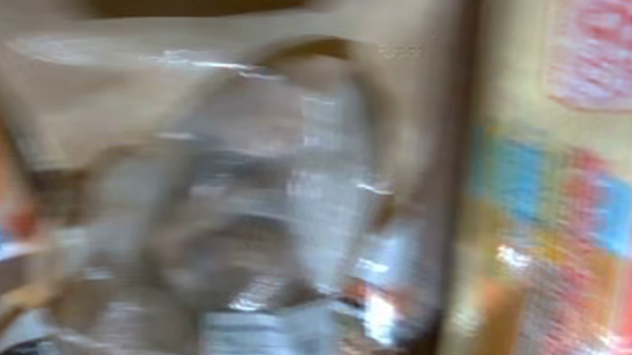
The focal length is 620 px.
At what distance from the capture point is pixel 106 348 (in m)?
0.209

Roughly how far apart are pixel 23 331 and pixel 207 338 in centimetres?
6.7

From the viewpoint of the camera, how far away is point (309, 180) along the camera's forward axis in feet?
0.637

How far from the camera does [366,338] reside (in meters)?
0.224

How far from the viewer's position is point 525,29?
7.14 inches

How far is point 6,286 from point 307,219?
135 millimetres

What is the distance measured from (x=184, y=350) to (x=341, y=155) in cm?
8.9

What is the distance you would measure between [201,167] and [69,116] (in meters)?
0.043

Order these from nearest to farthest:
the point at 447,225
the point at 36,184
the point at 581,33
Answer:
the point at 581,33 < the point at 36,184 < the point at 447,225

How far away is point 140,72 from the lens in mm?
167

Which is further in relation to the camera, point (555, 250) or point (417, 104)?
point (417, 104)

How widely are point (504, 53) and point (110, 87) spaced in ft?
0.370

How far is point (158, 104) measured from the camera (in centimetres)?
17.6

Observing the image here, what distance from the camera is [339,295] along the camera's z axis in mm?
214

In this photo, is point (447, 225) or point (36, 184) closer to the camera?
point (36, 184)

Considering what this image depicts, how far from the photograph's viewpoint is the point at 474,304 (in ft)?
0.685

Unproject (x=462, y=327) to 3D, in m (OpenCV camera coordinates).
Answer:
(0.049, 0.052, 0.214)

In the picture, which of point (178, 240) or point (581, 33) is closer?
point (581, 33)

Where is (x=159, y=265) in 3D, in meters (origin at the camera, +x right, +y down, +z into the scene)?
(-0.053, 0.030, 0.202)

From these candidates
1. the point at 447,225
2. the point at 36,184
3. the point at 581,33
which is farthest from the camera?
the point at 447,225

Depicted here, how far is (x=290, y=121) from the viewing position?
18.6cm

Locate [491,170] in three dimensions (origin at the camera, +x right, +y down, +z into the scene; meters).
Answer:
(0.052, -0.002, 0.193)

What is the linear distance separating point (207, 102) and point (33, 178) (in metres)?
0.071
